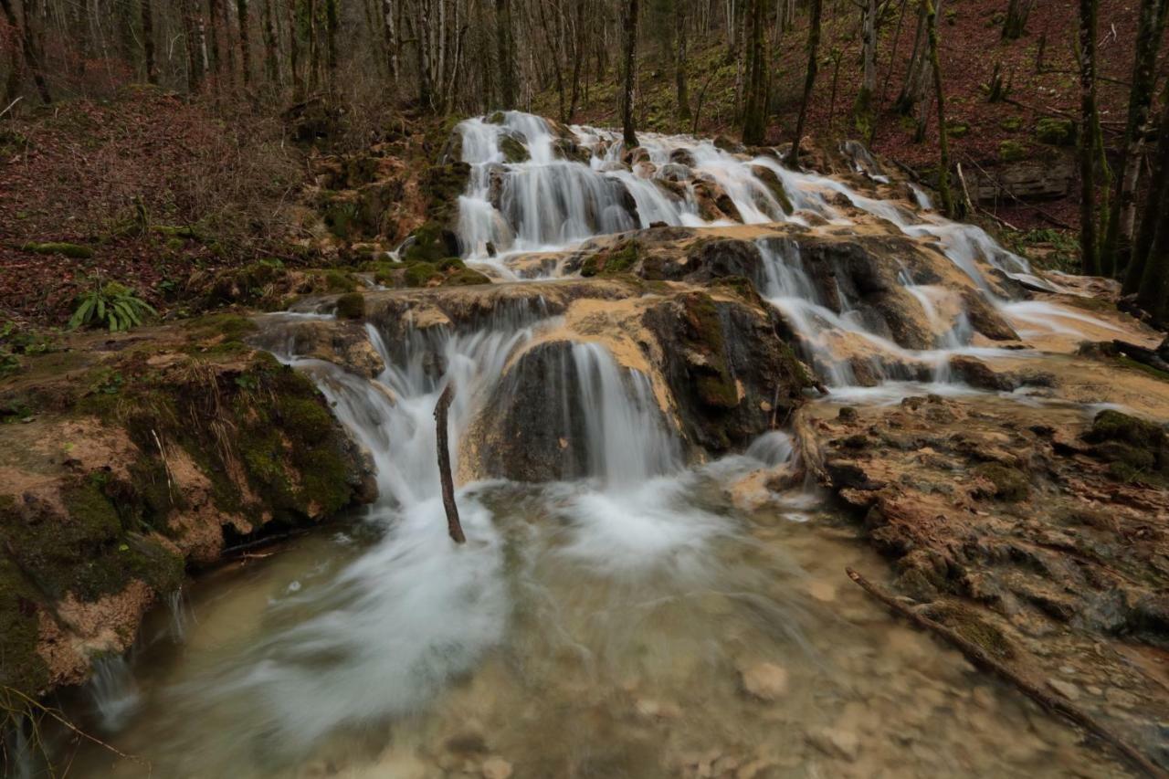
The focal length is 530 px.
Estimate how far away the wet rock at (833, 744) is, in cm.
264.8
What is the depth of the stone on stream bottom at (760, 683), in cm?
309.8
